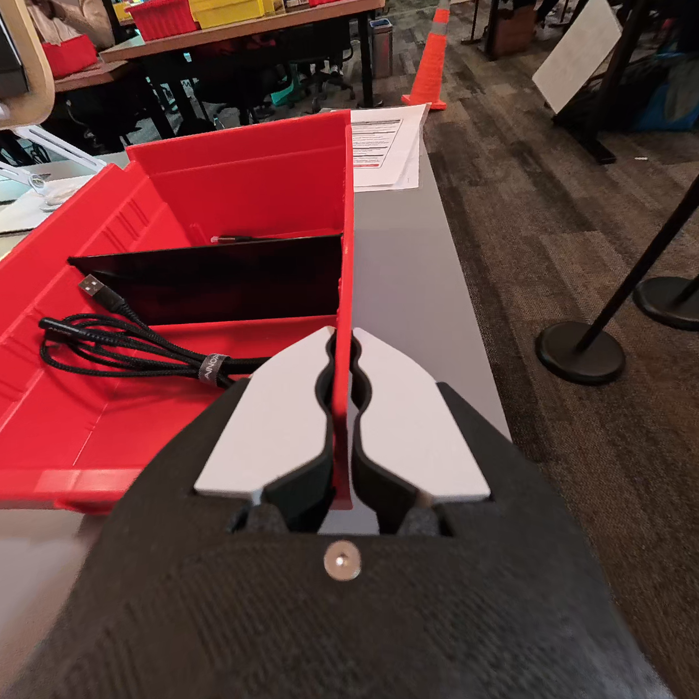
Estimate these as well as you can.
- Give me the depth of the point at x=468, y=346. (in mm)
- Roughly 227 mm
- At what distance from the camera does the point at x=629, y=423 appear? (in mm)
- Roughly 871 mm
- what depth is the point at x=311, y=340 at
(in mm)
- Roughly 116 mm
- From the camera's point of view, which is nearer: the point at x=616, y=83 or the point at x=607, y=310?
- The point at x=607, y=310
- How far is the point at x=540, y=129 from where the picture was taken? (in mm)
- Roughly 2028 mm
